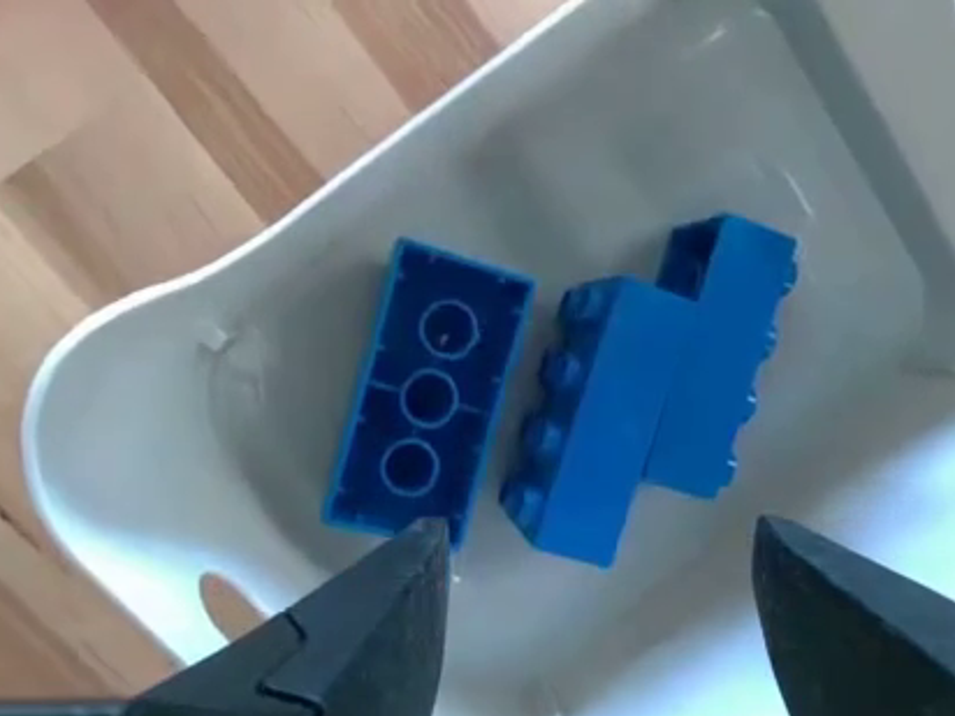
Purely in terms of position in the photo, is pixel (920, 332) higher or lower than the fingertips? Higher
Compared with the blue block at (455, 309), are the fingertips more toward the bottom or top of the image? Bottom
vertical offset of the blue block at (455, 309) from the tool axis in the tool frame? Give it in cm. 2.0 centimetres up
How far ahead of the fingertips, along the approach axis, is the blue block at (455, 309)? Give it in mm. Approximately 69 millimetres
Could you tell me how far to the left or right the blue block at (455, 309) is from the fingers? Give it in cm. 2.9 centimetres left
